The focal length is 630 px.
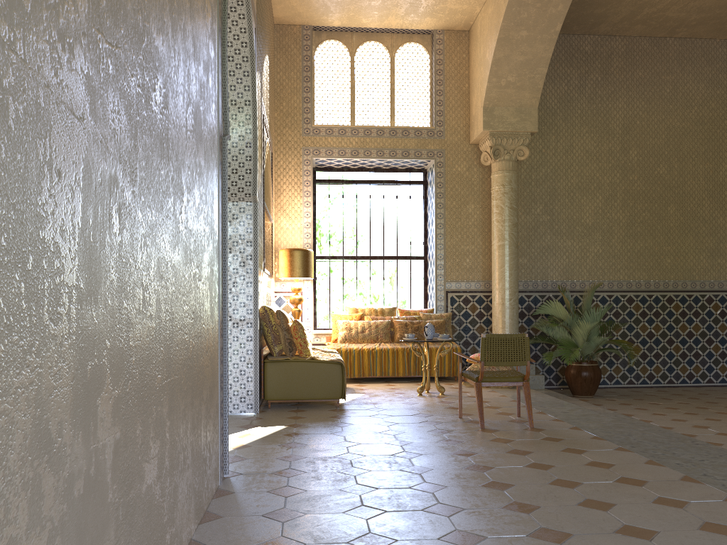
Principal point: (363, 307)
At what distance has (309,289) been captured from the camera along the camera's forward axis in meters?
14.2

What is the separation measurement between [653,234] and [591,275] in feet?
6.00

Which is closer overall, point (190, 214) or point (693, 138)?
point (190, 214)

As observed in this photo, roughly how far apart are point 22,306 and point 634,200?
602 inches

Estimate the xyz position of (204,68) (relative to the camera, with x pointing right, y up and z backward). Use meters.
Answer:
(-1.21, 1.81, -4.75)

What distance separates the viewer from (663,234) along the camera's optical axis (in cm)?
1496

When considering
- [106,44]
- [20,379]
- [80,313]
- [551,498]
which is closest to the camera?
[20,379]

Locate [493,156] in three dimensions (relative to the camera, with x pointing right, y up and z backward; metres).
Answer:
(2.82, 3.28, -13.62)

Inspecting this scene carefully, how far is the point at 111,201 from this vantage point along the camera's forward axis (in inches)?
99.0

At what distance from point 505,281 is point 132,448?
1171 centimetres

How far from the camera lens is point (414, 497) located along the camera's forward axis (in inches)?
200

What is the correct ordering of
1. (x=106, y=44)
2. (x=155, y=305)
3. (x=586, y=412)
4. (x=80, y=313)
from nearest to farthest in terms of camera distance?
(x=80, y=313), (x=106, y=44), (x=155, y=305), (x=586, y=412)

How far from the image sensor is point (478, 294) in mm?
14574

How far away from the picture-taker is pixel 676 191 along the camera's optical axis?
15.0 meters

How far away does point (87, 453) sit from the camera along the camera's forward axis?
7.34 feet

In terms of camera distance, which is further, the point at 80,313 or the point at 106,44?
the point at 106,44

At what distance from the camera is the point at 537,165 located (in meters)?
14.7

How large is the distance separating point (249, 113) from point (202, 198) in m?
4.91

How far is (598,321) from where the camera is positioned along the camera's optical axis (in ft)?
43.3

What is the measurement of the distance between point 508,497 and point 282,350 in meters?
5.47

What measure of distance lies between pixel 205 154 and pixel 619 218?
12.4m

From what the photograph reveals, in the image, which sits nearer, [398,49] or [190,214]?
[190,214]

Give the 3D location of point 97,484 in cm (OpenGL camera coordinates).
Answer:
(-99, -66, -234)
